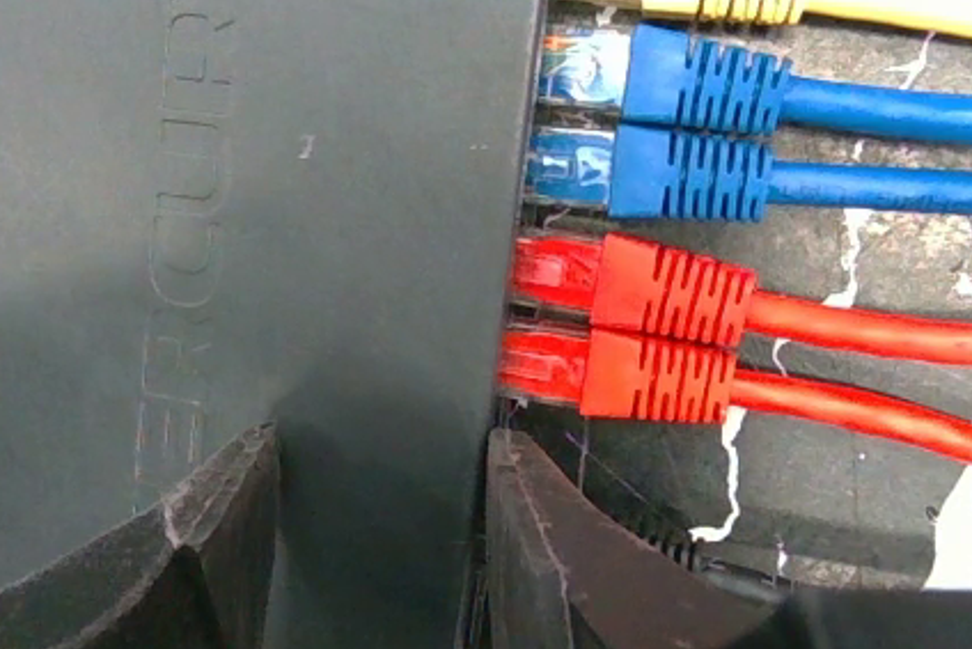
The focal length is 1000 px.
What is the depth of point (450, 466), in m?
0.144
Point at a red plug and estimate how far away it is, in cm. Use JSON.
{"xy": [661, 290], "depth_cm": 13.9}
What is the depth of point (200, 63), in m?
0.146
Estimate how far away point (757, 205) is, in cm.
13.7
